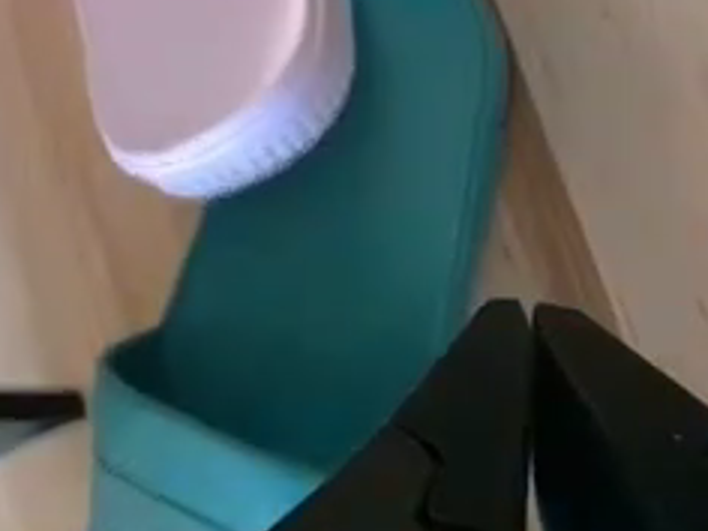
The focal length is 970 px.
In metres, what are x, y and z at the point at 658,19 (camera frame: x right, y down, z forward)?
(0.090, -0.072, 0.273)

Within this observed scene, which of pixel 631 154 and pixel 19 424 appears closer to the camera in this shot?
pixel 631 154

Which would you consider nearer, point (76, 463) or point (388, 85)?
point (388, 85)

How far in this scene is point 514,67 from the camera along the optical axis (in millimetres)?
291

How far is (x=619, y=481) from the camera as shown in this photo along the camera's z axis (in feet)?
0.229

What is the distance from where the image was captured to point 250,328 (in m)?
0.294

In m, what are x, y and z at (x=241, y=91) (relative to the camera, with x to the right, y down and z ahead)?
(-0.029, -0.046, 0.254)

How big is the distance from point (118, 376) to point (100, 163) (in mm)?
99

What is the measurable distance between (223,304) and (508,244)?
3.44 inches

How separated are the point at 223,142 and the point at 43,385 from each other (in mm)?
147

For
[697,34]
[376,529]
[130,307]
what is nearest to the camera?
[376,529]

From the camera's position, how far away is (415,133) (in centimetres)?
28.0

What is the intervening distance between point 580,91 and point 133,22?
0.441ft

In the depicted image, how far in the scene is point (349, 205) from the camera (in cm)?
28.7

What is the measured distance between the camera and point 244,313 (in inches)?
11.65

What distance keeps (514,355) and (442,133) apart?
194 millimetres

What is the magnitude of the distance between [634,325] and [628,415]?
0.673 ft

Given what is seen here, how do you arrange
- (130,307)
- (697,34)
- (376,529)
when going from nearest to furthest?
(376,529)
(697,34)
(130,307)

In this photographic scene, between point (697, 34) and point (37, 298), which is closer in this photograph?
point (697, 34)

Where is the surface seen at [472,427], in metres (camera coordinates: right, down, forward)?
(0.009, 0.012, 0.073)

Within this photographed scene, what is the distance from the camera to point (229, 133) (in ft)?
0.828

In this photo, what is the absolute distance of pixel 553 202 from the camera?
28.3 cm

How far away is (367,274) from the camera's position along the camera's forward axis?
281 mm
